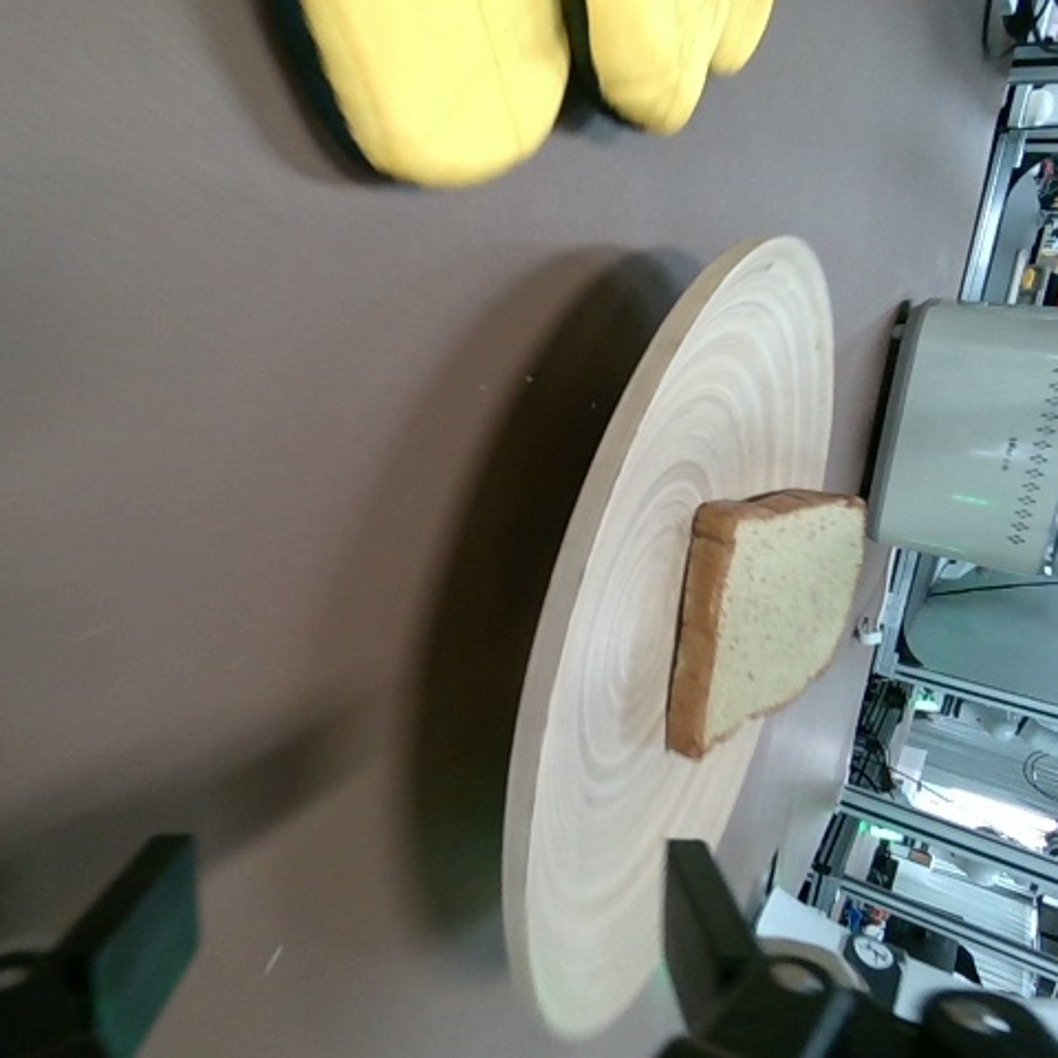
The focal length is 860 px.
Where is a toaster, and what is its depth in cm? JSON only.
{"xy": [986, 430], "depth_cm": 81.3}
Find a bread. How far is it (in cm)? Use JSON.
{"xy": [768, 613], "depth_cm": 35.4}
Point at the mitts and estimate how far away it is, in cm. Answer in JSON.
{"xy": [437, 78], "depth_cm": 16.4}
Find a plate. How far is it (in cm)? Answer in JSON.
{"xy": [589, 730], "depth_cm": 27.6}
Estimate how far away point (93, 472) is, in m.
0.13
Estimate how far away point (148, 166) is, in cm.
13.1
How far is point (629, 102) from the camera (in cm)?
21.0
